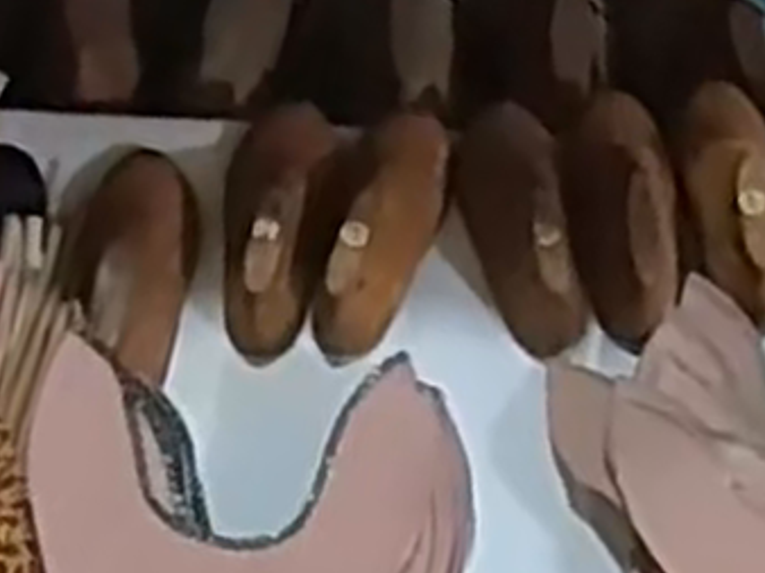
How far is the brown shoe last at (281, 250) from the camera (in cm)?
80.0
